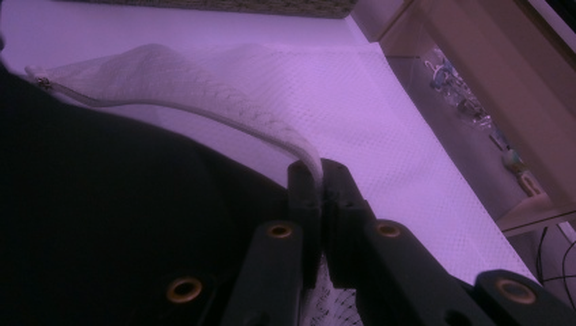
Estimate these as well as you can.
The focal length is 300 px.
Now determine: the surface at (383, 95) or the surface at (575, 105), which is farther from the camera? the surface at (575, 105)
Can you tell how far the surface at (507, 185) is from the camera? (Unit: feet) 6.6 feet
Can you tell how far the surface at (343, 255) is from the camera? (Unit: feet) 0.3 feet
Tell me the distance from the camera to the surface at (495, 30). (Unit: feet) 4.8 feet
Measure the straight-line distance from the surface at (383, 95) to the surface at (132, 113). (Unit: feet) 1.0 feet
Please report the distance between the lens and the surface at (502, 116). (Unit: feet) 5.1 feet
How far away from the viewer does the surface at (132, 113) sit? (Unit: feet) 0.7 feet
